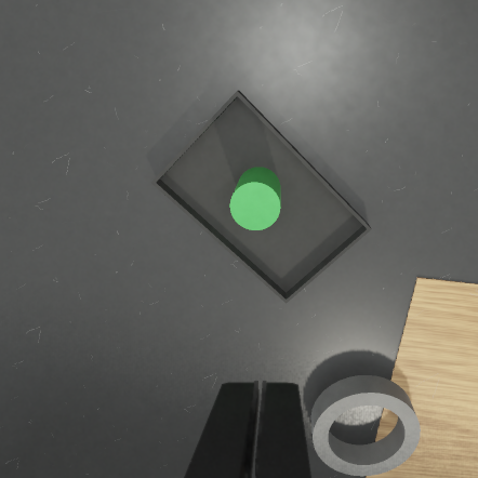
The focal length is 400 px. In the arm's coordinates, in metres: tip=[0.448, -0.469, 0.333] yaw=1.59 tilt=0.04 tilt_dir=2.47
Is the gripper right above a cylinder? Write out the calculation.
Cylinder: pixel (256, 199)
Where the gripper would land: (275, 164)
Error right in the image ≈ -0.013 m
Error up in the image ≈ -0.015 m
Image right, in the arm's axes = (cos(yaw), sin(yaw)) = (cos(1.59), sin(1.59)) = (-0.019, 1.000)
Image up, in the arm's axes = (-sin(yaw), cos(yaw)) = (-1.000, -0.019)
Move = error right * image right + error up * image up = -0.013 * (-0.019, 1.000) + (-0.015) * (-1.000, -0.019) = (0.015, -0.013) m
New position = tip + move = (0.448, -0.469) + (0.015, -0.013) = (0.463, -0.482) m
Distance to move = sqrt(0.015^2 + (-0.013)^2) = 0.01985 m
Lined up (within 0.02 m)? 0.01985 < 0.02, so yes
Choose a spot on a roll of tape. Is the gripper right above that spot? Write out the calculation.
Roll of tape: pixel (373, 452)
Where the gripper would land: (275, 164)
Error right in the image ≈ 0.099 m
Error up in the image ≈ -0.301 m
Image right, in the arm's axes = (cos(yaw), sin(yaw)) = (cos(1.59), sin(1.59)) = (-0.019, 1.000)
Image up, in the arm's axes = (-sin(yaw), cos(yaw)) = (-1.000, -0.019)
Move = error right * image right + error up * image up = 0.099 * (-0.019, 1.000) + (-0.301) * (-1.000, -0.019) = (0.299, 0.105) m
New position = tip + move = (0.448, -0.469) + (0.299, 0.105) = (0.747, -0.364) m
Distance to move = sqrt(0.299^2 + 0.105^2) = 0.317 m
Lined up (within 0.02 m)? 0.317 >= 0.02, so no
